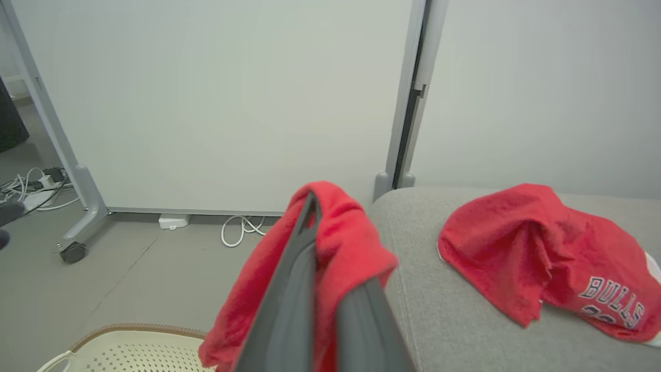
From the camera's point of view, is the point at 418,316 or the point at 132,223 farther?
the point at 132,223

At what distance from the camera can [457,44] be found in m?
0.573

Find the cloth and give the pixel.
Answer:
(341,243)

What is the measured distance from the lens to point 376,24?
1.839ft

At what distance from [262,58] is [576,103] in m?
0.817

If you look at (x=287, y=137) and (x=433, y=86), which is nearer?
(x=433, y=86)

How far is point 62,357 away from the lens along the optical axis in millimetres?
364

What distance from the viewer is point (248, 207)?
828 millimetres

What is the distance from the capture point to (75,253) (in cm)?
71.5

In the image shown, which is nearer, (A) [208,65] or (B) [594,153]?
(A) [208,65]

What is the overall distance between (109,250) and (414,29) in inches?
41.87

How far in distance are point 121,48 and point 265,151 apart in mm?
420

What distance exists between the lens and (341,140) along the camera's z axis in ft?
2.317

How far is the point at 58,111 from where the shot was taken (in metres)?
0.663

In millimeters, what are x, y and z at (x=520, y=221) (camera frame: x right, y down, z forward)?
(179, 35, 230)

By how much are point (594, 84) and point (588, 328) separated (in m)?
0.696

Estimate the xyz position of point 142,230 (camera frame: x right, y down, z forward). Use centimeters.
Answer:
(-63.5, 15.7, 84.9)

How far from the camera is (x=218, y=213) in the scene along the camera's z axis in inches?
33.09
